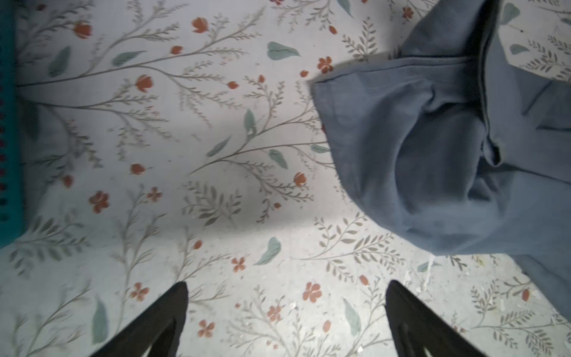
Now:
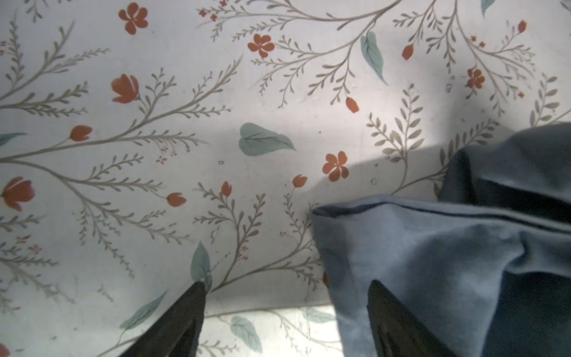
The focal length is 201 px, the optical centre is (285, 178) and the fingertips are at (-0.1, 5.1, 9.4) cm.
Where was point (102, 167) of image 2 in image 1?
[190, 68]
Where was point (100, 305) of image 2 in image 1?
[193, 143]
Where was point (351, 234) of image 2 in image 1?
[335, 92]
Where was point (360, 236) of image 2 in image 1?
[340, 93]
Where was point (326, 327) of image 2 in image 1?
[324, 155]
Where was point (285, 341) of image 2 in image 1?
[301, 163]
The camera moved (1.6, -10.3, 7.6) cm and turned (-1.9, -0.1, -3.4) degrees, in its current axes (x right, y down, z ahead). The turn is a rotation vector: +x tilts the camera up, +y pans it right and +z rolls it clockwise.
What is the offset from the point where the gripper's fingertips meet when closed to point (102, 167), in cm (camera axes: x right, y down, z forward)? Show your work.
In image 1: (190, 68)
Lens distortion: small, but non-square pixels can throw off triangulation
Estimated depth ~ 10.9 cm
Right of the camera = (x - centre x) * depth / focal length = (102 - 285) * 10.9 / 201 = -9.9 cm
Down from the camera = (y - centre y) * depth / focal length = (167 - 178) * 10.9 / 201 = -0.6 cm
Offset = (right, down, depth) - fingertips = (-9.9, -0.6, 10.9) - (-0.1, 5.1, 9.4) = (-9.8, -5.7, 1.5) cm
Would closing now pinch that exact spot? no
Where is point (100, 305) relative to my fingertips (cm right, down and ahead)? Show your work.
In image 1: (193, 143)
Lens distortion: small
Without the rotation = (193, 143) rotated by (1.9, 0.1, 3.4) degrees = (195, 131)
Disparity in y = 131 - 305 = -174 px
Pixels from centre = 131 - 178 = -47 px
Depth = (focal length * move down - pixels from centre * move ahead) / disparity = (201 * (-10.3) - (-47) * 7.6) / (-174) = (-2070.3 - (-357.2)) / (-174) = -1713.1 / (-174) = 9.8 cm
Right of the camera ~ -9.1 cm
Down from the camera ~ 5.8 cm
Offset = (right, down, depth) - fingertips = (-9.1, 5.8, 9.8) - (-0.1, 5.1, 9.4) = (-9.0, 0.7, 0.4) cm
Would closing now pinch that exact spot? no
